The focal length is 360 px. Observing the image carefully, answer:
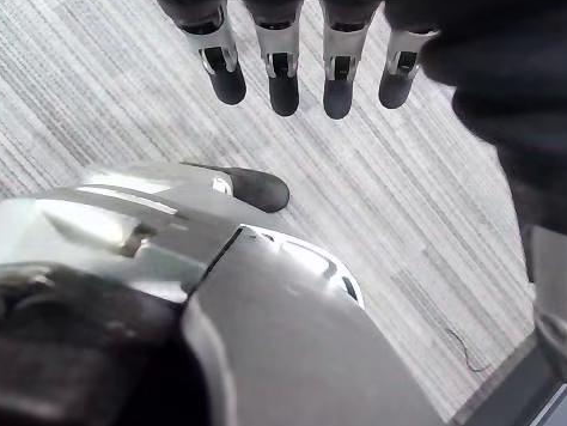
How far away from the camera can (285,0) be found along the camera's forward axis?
0.299ft

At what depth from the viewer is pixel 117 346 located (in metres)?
0.08

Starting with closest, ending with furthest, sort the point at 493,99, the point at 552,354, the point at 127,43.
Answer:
the point at 493,99
the point at 552,354
the point at 127,43

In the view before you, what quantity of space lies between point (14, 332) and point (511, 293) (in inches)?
27.48

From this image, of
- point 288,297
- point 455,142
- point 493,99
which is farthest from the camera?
point 455,142

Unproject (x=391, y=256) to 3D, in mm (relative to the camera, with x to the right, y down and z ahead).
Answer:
(178, 71, 581)

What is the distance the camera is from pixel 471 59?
5.7 cm

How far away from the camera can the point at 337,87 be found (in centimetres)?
17.1

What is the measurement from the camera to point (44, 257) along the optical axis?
4.80 inches

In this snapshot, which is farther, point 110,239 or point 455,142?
point 455,142

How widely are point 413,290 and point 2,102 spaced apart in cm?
64.8

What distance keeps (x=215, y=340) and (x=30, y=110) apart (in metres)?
0.57

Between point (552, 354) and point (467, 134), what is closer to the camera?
point (552, 354)

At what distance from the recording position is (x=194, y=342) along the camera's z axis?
0.291ft

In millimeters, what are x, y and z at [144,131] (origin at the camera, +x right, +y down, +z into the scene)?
(-196, -118, 540)

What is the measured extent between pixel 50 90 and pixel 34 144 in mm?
76

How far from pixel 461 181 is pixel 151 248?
583mm

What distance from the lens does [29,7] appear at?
0.52 m

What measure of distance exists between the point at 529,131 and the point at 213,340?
3.17 inches

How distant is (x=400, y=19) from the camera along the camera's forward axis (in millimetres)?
67

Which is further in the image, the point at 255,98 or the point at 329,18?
the point at 255,98

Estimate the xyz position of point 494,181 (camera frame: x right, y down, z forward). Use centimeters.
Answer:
(36.9, -5.5, 59.8)

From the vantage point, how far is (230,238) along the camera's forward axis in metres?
0.17
